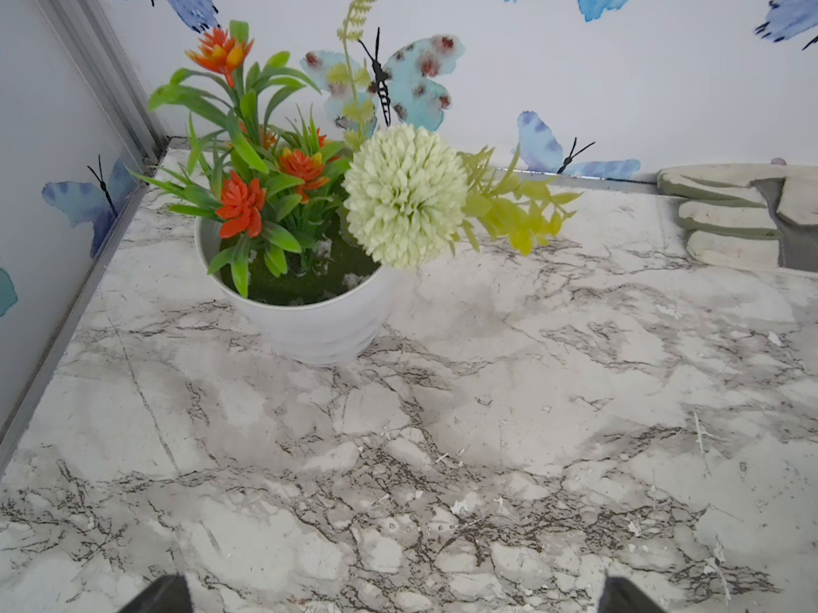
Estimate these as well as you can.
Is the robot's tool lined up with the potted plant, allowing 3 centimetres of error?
no
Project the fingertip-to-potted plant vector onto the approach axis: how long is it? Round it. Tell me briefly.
Roughly 18 centimetres ahead of the tips.
